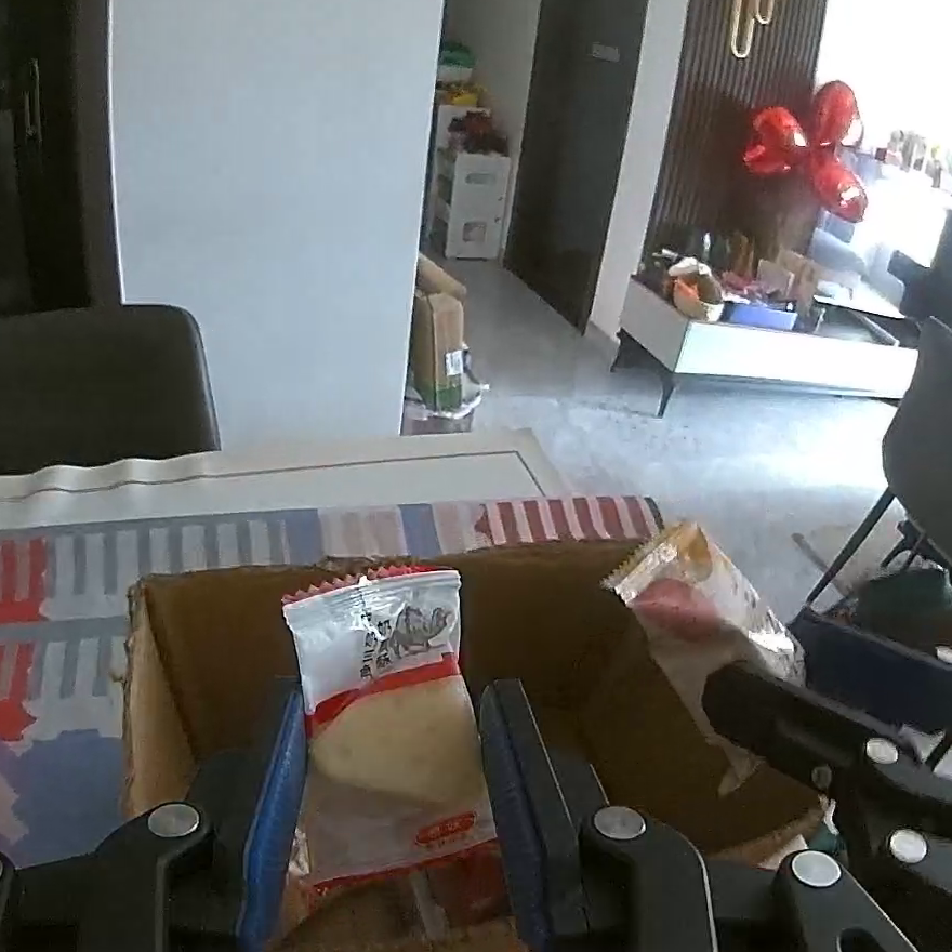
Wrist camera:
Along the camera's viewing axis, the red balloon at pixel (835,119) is 175.2 cm out.
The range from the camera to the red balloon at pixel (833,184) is 174.5 cm.
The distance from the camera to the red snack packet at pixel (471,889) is 28.6 cm.
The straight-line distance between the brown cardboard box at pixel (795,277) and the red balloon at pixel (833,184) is 41.5 cm.
